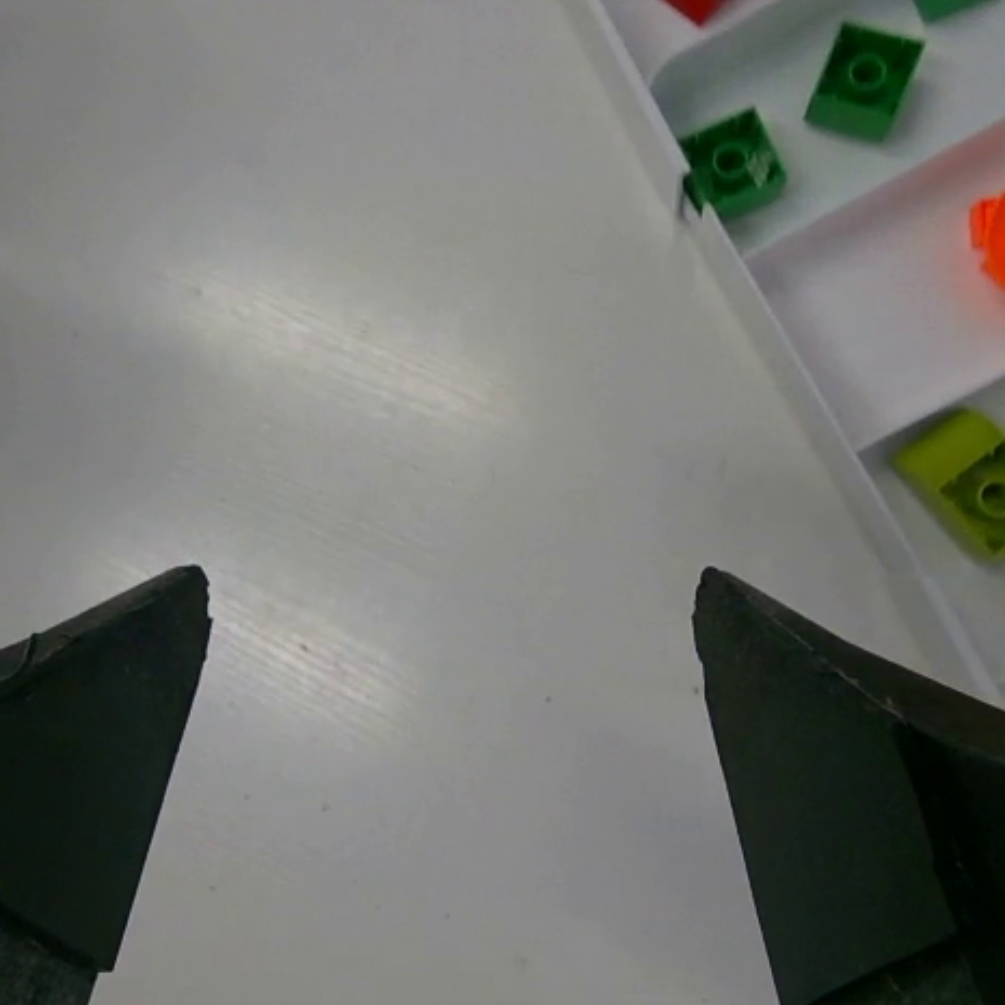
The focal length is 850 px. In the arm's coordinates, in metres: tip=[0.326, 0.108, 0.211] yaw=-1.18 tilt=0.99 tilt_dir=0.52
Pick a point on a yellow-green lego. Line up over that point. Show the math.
Yellow-green lego: at (990, 498)
Where the gripper would land: (564, 579)
Offset right in the image: about 0.154 m
Offset up in the image: about 0.029 m
Image right, in the arm's axes = (cos(yaw), sin(yaw)) = (cos(-1.18), sin(-1.18)) = (0.381, -0.925)
Image up, in the arm's axes = (-sin(yaw), cos(yaw)) = (0.925, 0.381)
Move = offset right * image right + offset up * image up = 0.154 * (0.381, -0.925) + 0.029 * (0.925, 0.381) = (0.085, -0.131) m
Goal = tip + move = (0.326, 0.108) + (0.085, -0.131) = (0.411, -0.023) m
Length of the move = sqrt(0.085^2 + (-0.131)^2) = 0.156 m
Lined up to begin with (within 0.02 m)? 0.156 >= 0.02, so no
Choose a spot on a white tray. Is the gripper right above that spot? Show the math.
White tray: at (865, 303)
Where the gripper would land: (564, 579)
Offset right in the image: about 0.118 m
Offset up in the image: about 0.106 m
Image right, in the arm's axes = (cos(yaw), sin(yaw)) = (cos(-1.18), sin(-1.18)) = (0.381, -0.925)
Image up, in the arm's axes = (-sin(yaw), cos(yaw)) = (0.925, 0.381)
Move = offset right * image right + offset up * image up = 0.118 * (0.381, -0.925) + 0.106 * (0.925, 0.381) = (0.143, -0.069) m
Goal = tip + move = (0.326, 0.108) + (0.143, -0.069) = (0.469, 0.039) m
Length of the move = sqrt(0.143^2 + (-0.069)^2) = 0.159 m
Lined up (within 0.02 m)? 0.159 >= 0.02, so no
